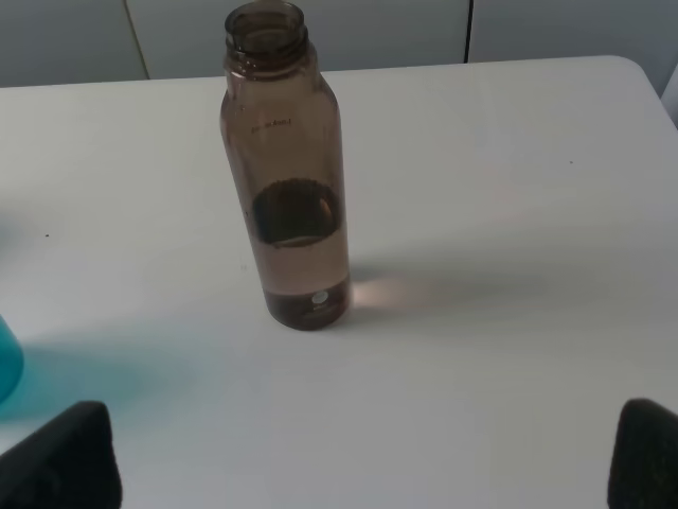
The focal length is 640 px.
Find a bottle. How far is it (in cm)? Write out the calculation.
Location: (281, 126)
Edge pixels: (231, 169), (341, 160)
Size in pixels = sqrt((341 - 231)**2 + (169 - 160)**2) = 110 px
Physical size ~ 6.0 cm
Depth = focal length * physical size / size in pixels = 640 * 6.0 / 110 = 34.9 cm
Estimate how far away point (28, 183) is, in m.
0.555
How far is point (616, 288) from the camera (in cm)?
46.4
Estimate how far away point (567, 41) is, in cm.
74.3
